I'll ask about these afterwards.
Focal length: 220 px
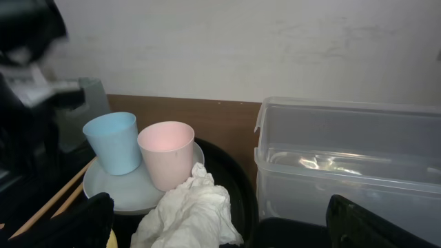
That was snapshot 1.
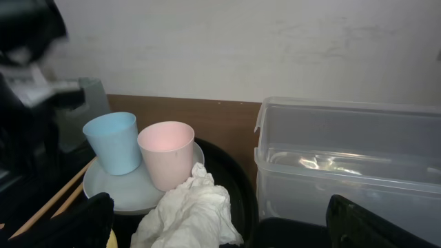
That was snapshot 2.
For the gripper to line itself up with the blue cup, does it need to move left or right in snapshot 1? left
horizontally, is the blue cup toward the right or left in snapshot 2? left
